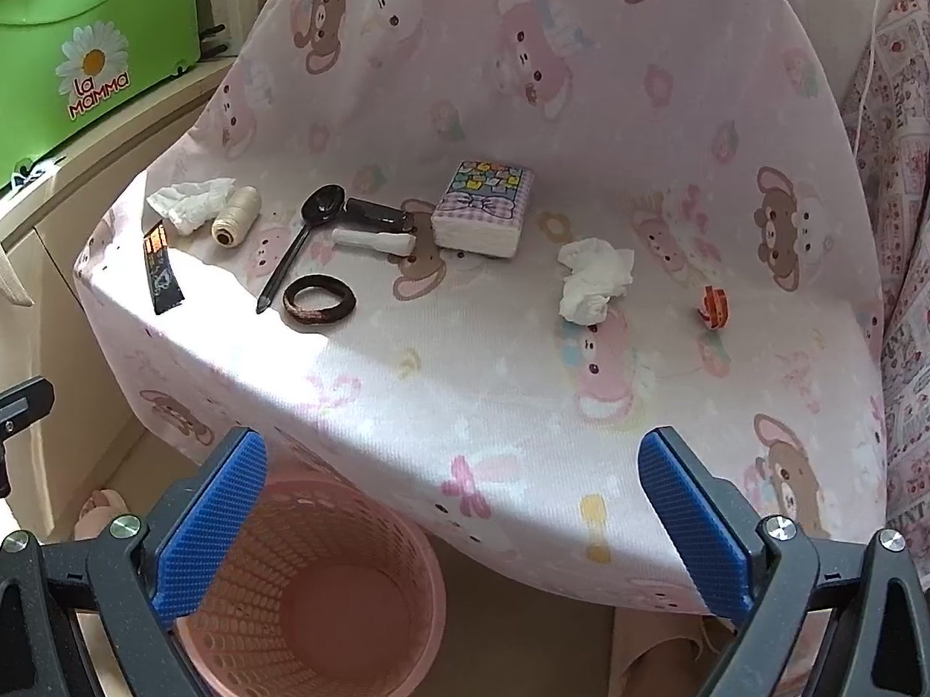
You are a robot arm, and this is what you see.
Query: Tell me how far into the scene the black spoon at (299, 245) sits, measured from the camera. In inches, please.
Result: about 11.1in
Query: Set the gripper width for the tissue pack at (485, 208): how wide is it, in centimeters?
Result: about 5.2cm
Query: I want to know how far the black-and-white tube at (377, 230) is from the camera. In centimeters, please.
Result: about 29.9cm
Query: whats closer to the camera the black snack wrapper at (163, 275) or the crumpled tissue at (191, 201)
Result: the black snack wrapper
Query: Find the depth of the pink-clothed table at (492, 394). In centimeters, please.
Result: about 21.4cm
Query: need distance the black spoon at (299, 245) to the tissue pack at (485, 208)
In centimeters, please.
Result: about 12.1cm
